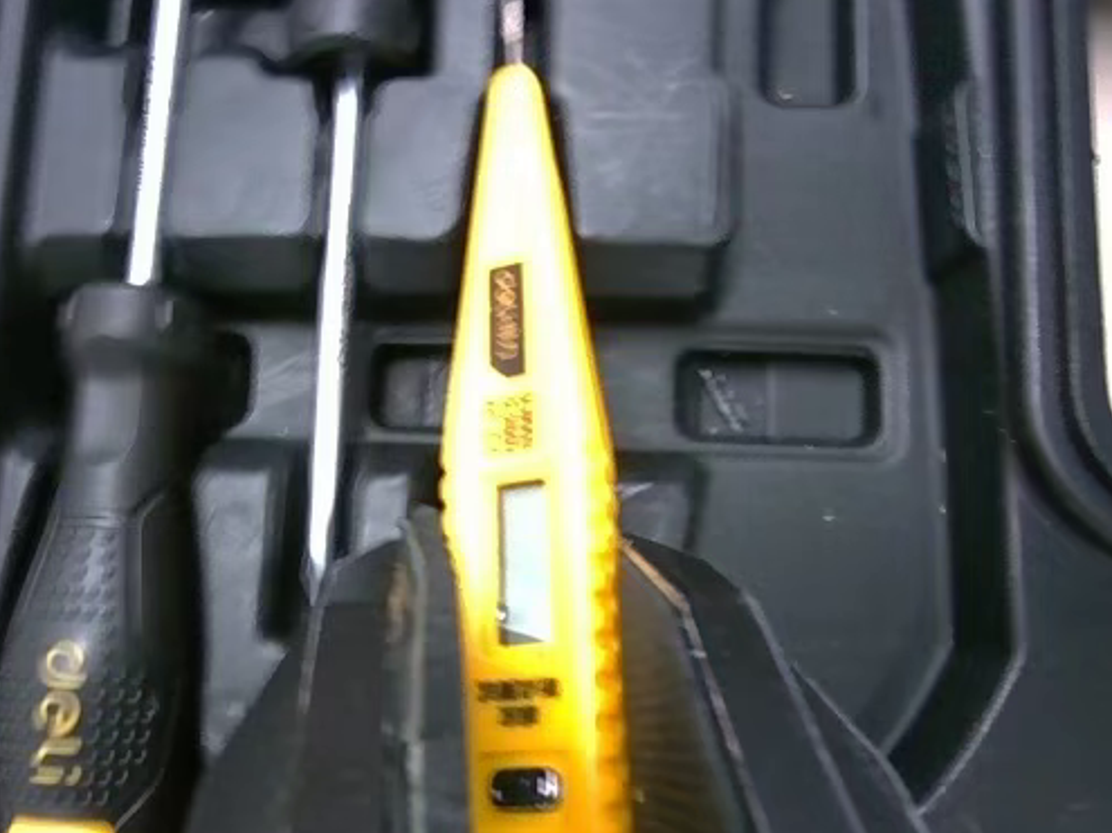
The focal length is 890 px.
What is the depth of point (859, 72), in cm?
12.9
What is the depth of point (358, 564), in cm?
8.3
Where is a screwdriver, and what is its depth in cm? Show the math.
Location: (531, 504)
Opposite edges: (443, 520), (616, 511)
Span in pixels = sqrt((616 - 443)**2 + (520 - 511)**2) = 173 px
True span ~ 1.9 cm
Depth = focal length * true span / span in pixels = 890 * 1.9 / 173 = 9.8 cm
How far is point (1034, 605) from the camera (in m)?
0.108
